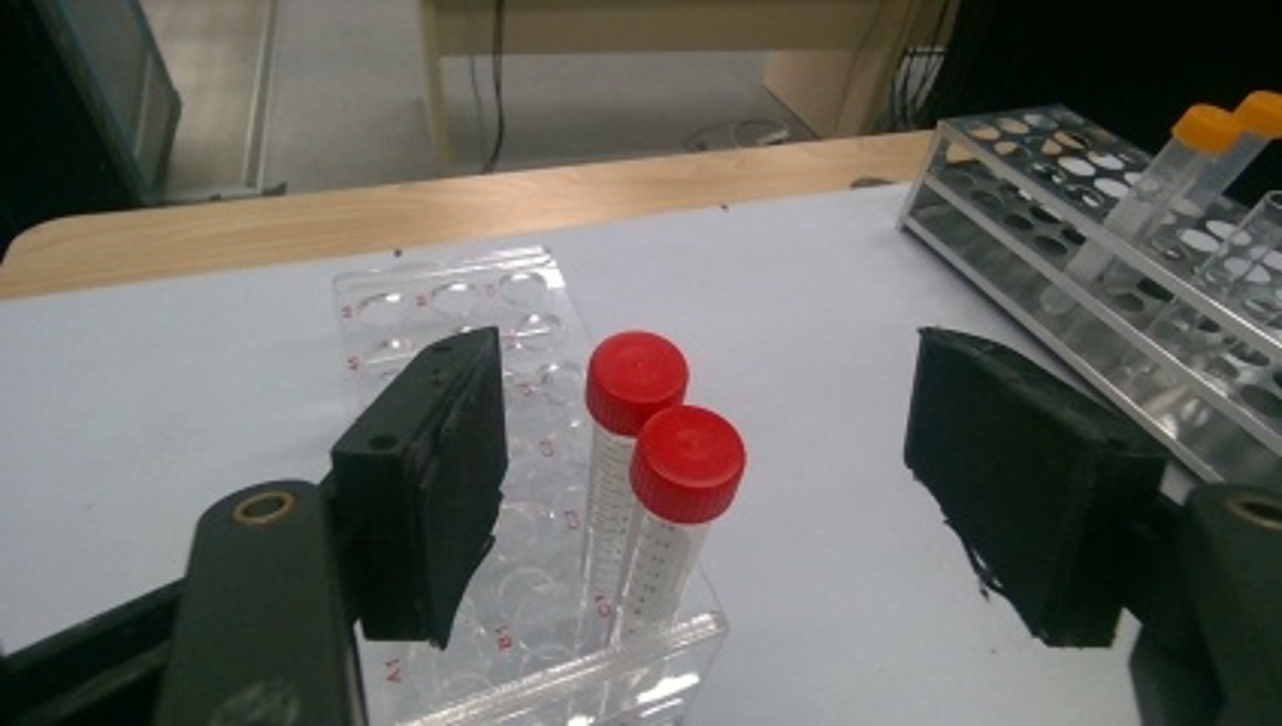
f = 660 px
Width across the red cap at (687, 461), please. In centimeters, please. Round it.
2 centimeters
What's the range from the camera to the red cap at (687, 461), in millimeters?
121 millimeters
